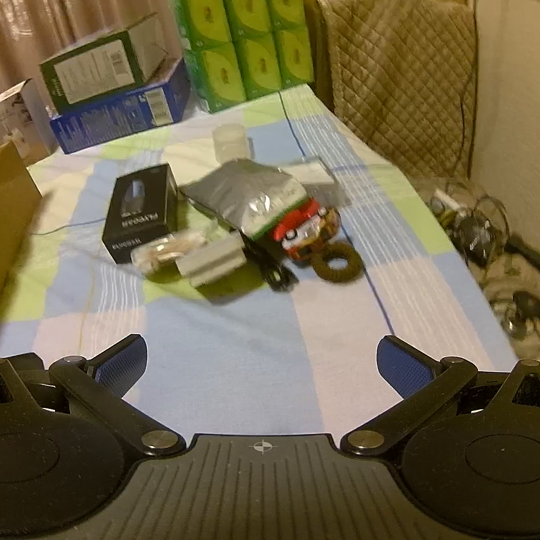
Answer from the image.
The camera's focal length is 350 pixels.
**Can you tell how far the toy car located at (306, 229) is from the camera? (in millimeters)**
In this image, the depth of the toy car located at (306, 229) is roughly 331 mm.

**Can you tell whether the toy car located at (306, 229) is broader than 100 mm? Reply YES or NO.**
NO

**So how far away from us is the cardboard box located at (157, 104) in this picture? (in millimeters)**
The range from the camera to the cardboard box located at (157, 104) is 615 mm.

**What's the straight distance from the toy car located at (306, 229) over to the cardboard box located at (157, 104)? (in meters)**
The distance separating the toy car located at (306, 229) and the cardboard box located at (157, 104) is roughly 0.460 m.

